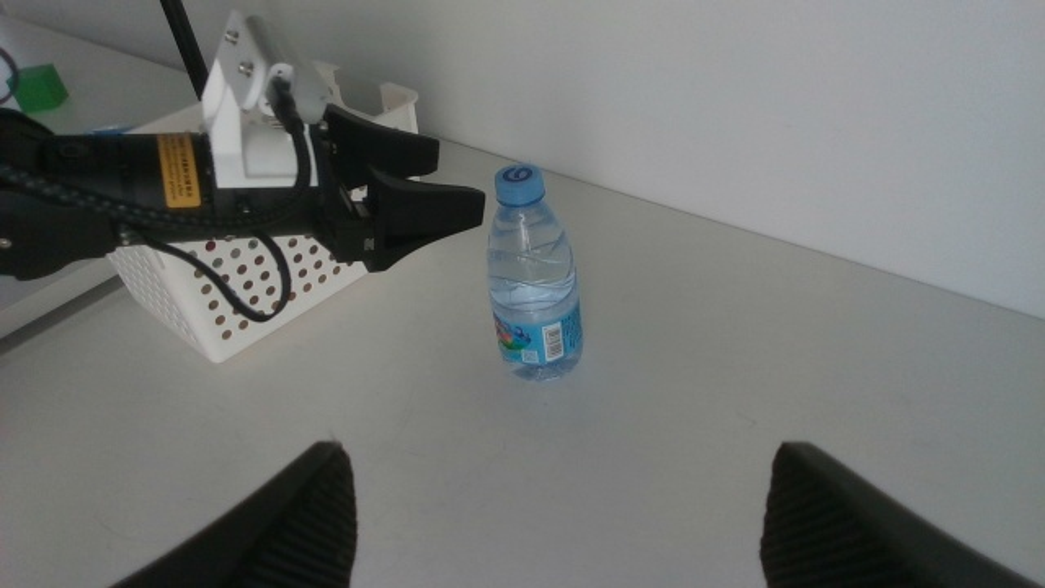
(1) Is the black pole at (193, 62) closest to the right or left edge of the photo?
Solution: Left
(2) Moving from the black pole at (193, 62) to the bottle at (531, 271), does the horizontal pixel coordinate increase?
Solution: Yes
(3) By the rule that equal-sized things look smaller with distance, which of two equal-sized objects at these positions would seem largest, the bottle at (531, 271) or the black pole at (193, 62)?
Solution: The bottle
